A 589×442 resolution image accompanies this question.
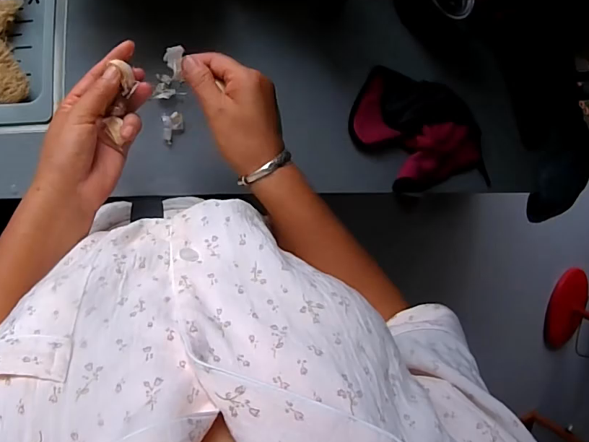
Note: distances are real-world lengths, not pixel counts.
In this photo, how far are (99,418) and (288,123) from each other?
0.444 meters

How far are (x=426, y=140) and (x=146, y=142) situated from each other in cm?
38.0

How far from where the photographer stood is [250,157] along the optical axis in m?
0.370

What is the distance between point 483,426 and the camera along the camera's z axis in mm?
236

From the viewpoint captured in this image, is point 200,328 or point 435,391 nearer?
point 200,328

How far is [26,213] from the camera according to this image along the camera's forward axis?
300 mm

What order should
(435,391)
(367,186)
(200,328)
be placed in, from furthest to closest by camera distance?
1. (367,186)
2. (435,391)
3. (200,328)

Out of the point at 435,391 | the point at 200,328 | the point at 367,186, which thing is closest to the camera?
the point at 200,328

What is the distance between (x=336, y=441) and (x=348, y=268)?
0.713 feet

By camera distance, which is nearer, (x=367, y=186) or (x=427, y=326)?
(x=427, y=326)

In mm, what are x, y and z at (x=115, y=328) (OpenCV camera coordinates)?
(-91, 57, 214)

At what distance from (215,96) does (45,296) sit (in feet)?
0.725

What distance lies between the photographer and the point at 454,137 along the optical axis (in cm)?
63.7

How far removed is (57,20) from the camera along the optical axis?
17.05 inches

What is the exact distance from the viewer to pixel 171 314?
0.231 meters

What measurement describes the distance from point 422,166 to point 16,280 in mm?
534

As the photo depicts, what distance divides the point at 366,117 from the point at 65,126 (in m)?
0.397

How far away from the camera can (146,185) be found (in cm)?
51.5

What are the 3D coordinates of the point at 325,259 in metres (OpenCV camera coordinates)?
(0.027, 0.032, 0.375)

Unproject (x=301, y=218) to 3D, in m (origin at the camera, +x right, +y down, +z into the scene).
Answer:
(0.006, -0.002, 0.374)

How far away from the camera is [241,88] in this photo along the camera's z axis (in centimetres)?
36.2

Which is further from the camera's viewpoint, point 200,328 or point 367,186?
point 367,186

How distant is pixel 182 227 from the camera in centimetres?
31.1
